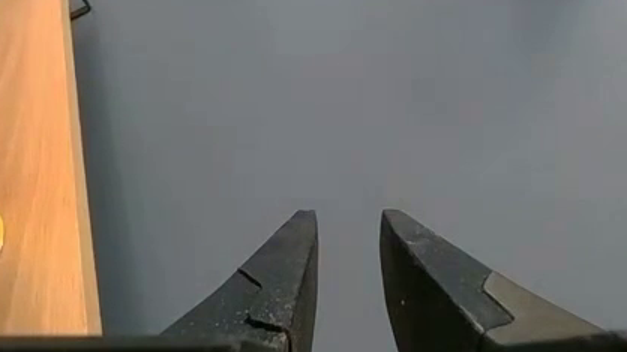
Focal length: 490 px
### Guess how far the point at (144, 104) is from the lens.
About 374mm

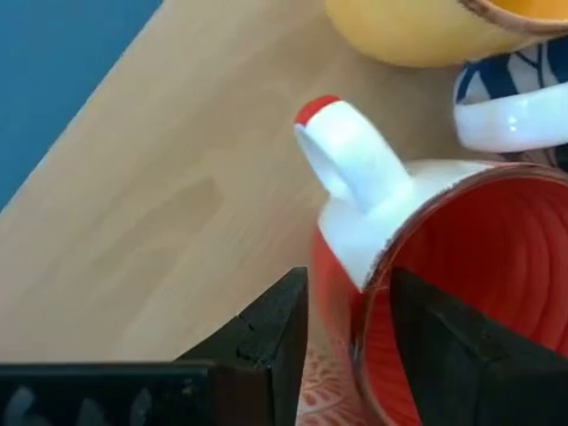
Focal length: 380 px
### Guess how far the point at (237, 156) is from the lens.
About 180mm

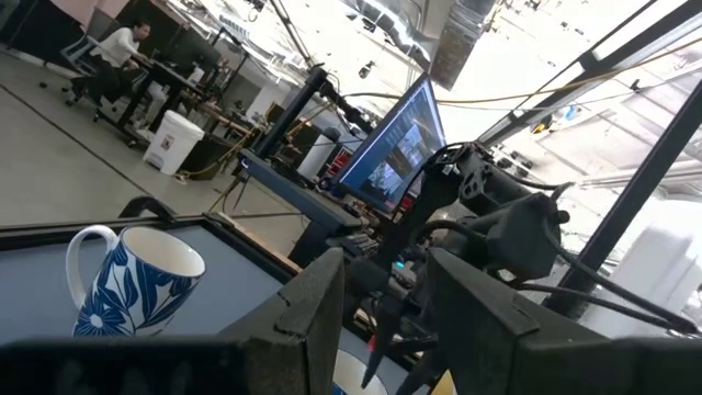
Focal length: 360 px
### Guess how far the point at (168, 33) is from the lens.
About 3929mm

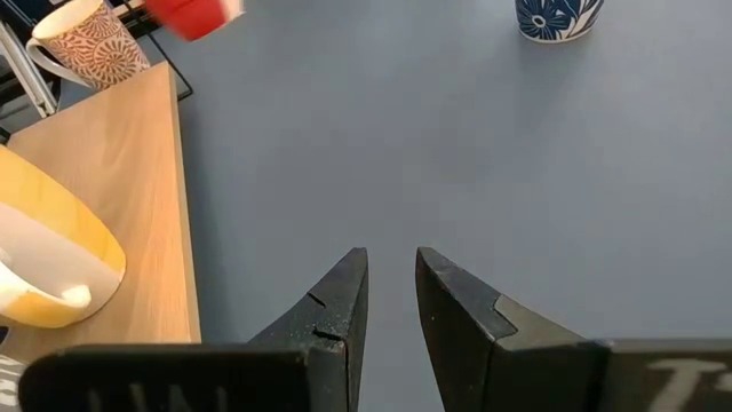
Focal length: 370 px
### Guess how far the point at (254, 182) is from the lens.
About 352mm

